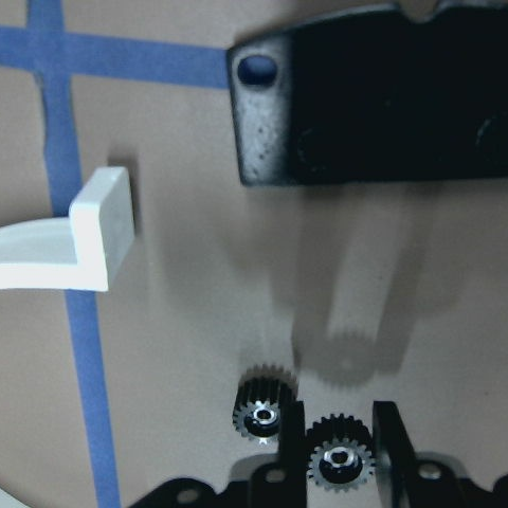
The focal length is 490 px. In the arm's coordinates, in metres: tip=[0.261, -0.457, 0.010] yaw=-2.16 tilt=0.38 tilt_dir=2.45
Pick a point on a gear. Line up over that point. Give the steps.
Gear: at (337, 464)
Where the gripper would land: (338, 431)
Offset right in the image ≈ -0.001 m
Offset up in the image ≈ 0.001 m
Image right, in the arm's axes = (cos(yaw), sin(yaw)) = (cos(-2.16), sin(-2.16)) = (-0.556, -0.831)
Image up, in the arm's axes = (-sin(yaw), cos(yaw)) = (0.831, -0.556)
Move = offset right × image right + offset up × image up = -0.001 × (-0.556, -0.831) + 0.001 × (0.831, -0.556) = (0.001, 0.000) m
Goal = tip + move = (0.261, -0.457) + (0.001, 0.000) = (0.262, -0.457) m
Length of the move = √(0.001² + 0.000²) = 0.001 m
Lined up to begin with (within 0.02 m)? 0.001 < 0.02, so yes
